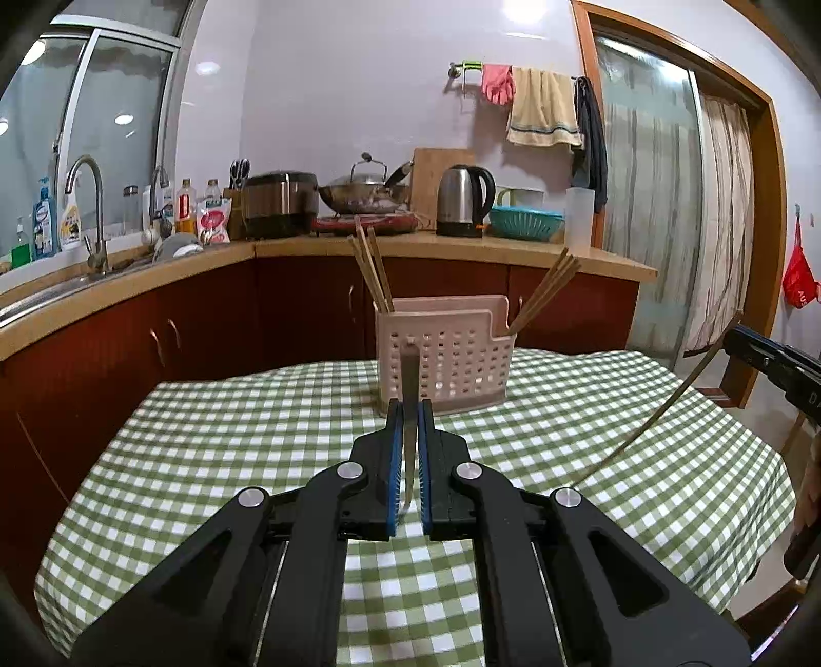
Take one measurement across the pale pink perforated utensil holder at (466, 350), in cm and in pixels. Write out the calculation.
True size ≈ 15.7 cm
Edge pixels: (444, 297), (448, 412)
Size in the image = √((448 - 444)² + (412 - 297)²) = 115 px
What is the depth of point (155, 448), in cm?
29.2
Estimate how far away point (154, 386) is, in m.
0.51
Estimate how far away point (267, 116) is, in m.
1.22
